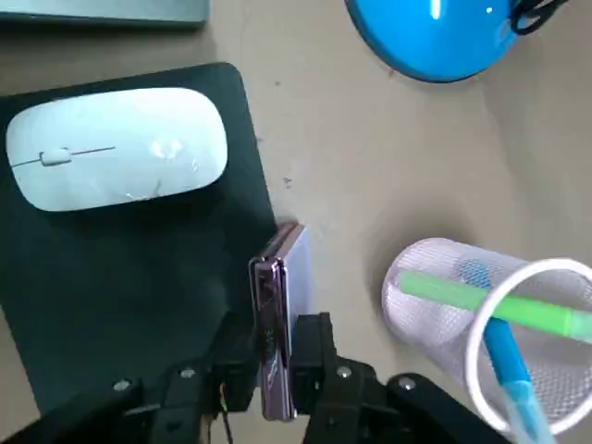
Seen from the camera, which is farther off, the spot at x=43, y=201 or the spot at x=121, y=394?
The spot at x=43, y=201 lies farther out.
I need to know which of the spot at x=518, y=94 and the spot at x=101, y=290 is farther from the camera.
I'd go with the spot at x=518, y=94.
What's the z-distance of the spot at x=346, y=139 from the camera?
Looks like 23.5 centimeters.
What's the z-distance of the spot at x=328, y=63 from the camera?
Estimated at 22.8 centimeters.
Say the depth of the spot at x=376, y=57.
Somewhere near 23.4 centimeters.
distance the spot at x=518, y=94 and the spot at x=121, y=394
~30.1 centimeters
